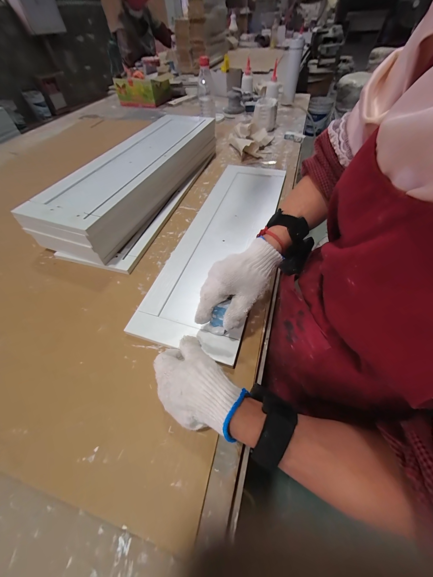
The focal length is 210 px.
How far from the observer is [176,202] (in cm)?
56.9

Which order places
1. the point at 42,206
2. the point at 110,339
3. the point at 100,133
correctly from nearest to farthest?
the point at 110,339 < the point at 42,206 < the point at 100,133

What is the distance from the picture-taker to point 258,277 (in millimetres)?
279

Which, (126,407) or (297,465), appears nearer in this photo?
(297,465)

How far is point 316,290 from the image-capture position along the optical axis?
29.7 cm

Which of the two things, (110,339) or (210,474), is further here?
(110,339)

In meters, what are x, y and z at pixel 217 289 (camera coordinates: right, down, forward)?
(0.001, 0.001, 0.270)

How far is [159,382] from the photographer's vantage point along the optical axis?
24.6 centimetres

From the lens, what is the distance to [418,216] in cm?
12.7

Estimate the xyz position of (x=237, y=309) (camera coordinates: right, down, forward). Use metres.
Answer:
(0.027, 0.028, 0.283)

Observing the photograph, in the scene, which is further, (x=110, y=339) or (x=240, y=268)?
(x=110, y=339)

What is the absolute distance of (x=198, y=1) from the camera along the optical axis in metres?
1.384

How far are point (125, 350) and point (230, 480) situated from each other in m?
0.218

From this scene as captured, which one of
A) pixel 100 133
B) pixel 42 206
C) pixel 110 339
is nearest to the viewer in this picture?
pixel 110 339

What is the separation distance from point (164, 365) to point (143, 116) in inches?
57.12

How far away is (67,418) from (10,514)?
9.4cm

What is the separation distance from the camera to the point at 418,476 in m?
0.143

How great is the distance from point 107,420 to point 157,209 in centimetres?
45.2

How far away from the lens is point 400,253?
0.441 ft

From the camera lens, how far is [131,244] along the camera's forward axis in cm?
46.5

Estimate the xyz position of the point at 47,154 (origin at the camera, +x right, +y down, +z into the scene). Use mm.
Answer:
(-794, -628, 1002)

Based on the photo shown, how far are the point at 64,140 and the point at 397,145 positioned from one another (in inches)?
53.06

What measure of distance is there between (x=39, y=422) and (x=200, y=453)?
213 millimetres
